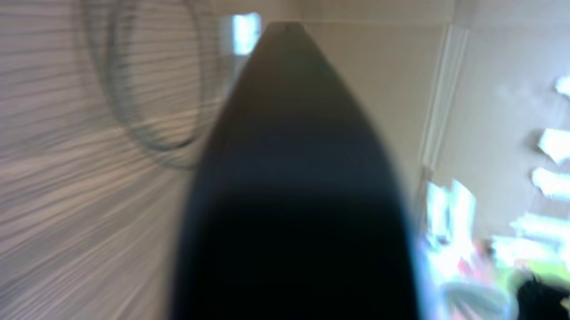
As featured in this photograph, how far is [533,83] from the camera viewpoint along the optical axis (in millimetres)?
748

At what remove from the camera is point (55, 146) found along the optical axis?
19.4 centimetres

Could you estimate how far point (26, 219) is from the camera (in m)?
0.180

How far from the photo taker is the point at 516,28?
72.1 centimetres

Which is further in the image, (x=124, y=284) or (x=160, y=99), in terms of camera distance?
(x=160, y=99)

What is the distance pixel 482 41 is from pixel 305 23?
46.5cm

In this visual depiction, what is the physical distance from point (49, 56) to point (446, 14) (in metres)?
0.854

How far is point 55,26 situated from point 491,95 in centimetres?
92.3

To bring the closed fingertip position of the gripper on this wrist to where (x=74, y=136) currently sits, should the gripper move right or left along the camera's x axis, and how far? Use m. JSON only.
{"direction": "left", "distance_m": 0.152}

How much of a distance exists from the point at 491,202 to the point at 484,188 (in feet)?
0.175

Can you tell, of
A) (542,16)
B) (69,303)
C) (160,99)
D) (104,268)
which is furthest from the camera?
(542,16)

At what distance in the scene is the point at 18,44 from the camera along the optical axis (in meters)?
0.167

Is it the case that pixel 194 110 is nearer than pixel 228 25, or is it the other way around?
pixel 194 110

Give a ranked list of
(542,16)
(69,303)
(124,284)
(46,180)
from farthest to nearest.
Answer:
(542,16), (124,284), (69,303), (46,180)

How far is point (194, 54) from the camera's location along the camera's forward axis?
1.187ft

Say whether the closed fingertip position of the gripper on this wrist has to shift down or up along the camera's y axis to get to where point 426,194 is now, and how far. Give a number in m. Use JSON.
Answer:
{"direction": "down", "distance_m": 0.071}

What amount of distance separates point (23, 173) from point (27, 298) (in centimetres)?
8.1

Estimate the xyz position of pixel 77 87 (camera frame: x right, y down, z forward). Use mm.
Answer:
(-150, -53, 206)

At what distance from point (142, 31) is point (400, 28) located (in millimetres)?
710

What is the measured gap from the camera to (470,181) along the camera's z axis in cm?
85.6

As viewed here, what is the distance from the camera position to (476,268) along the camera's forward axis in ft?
3.121

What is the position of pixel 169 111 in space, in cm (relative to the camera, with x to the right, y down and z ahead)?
(-12.9, -5.4, 32.1)

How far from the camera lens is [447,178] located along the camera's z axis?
2.839ft

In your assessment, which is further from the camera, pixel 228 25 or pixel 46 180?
pixel 228 25

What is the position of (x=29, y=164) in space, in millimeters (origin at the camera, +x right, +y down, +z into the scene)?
(-160, 3, 179)

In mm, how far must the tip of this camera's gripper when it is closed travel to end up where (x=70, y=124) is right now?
196

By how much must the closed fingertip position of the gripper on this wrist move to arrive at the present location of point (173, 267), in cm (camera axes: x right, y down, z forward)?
(-13.8, 9.9, 26.1)
